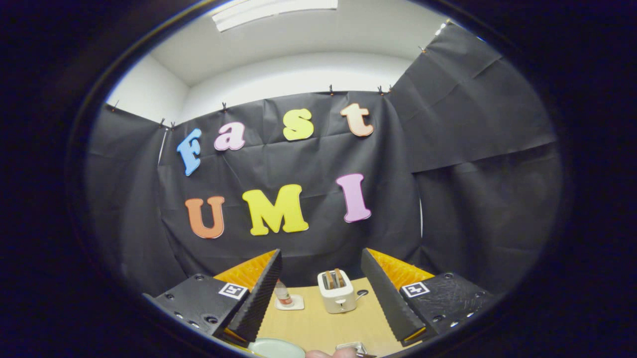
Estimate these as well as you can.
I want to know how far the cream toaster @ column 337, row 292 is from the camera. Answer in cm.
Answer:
43.0
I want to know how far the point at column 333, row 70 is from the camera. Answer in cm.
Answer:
98.8
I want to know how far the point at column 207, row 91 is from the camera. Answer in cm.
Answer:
87.1
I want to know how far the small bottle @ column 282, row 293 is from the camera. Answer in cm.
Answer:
46.6
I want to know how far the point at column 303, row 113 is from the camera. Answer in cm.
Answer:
90.3
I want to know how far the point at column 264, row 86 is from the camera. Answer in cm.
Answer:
91.6
